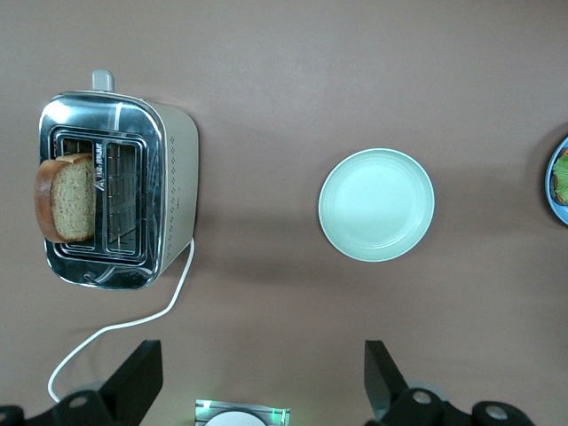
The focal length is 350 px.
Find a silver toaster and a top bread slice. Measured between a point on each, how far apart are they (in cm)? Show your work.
Silver toaster: at (140, 142), depth: about 40.9 cm
Top bread slice: at (66, 194), depth: about 40.0 cm
Difference in the image plane: about 10.5 cm
Depth difference = 40.9 - 40.0 = 0.9 cm
Straight-line distance = sqrt(difference in the image plane^2 + depth difference^2) = sqrt(10.5^2 + 0.9^2) = 10.5 cm
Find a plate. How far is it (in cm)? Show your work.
Location: (377, 194)
Edges: (319, 205), (434, 205)
Size in the image = 434 - 319 = 115 px
True size: about 20.0 cm
Depth = focal length * true size / size in the image = 350 * 20.0 / 115 = 60.9 cm
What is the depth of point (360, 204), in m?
0.606
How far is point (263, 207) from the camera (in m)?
0.613
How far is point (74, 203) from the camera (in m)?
0.417
